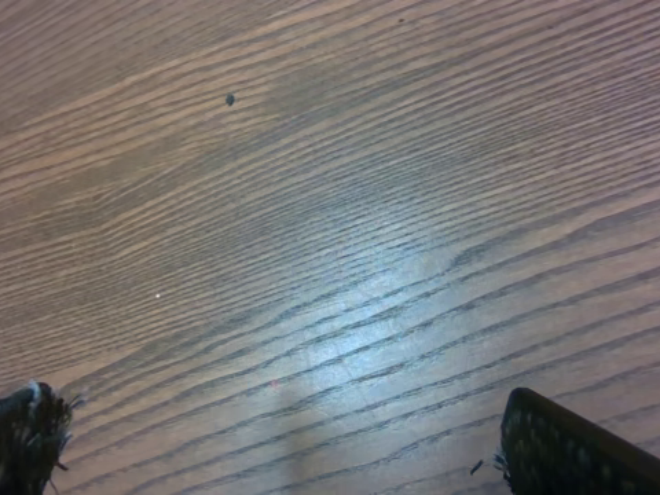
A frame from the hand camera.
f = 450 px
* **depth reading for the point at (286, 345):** 7.7 inches
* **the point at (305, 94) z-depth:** 9.2 inches
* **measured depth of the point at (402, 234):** 7.9 inches
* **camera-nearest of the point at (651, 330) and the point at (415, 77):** the point at (651, 330)
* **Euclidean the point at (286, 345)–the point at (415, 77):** 5.6 inches
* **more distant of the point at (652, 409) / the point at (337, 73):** the point at (337, 73)
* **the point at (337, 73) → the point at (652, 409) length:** 7.7 inches
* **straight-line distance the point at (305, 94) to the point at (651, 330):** 7.1 inches
